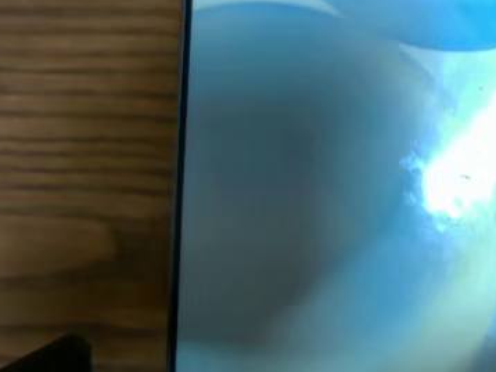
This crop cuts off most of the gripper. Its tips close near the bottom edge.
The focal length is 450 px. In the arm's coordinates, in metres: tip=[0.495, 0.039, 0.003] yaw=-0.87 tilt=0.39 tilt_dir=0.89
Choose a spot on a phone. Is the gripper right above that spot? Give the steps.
Phone: at (376, 61)
Where the gripper would land: (307, 360)
Error right in the picture ≈ 0.013 m
Error up in the picture ≈ 0.061 m
Picture right, in the arm's axes = (cos(yaw), sin(yaw)) = (cos(-0.87), sin(-0.87)) = (0.645, -0.764)
Picture up, in the arm's axes = (-sin(yaw), cos(yaw)) = (0.764, 0.645)
Move = error right * picture right + error up * picture up = 0.013 * (0.645, -0.764) + 0.061 * (0.764, 0.645) = (0.055, 0.029) m
Goal = tip + move = (0.495, 0.039) + (0.055, 0.029) = (0.550, 0.068) m
Distance to move = sqrt(0.055^2 + 0.029^2) = 0.062 m
Lined up (within 0.02 m)? 0.062 >= 0.02, so no
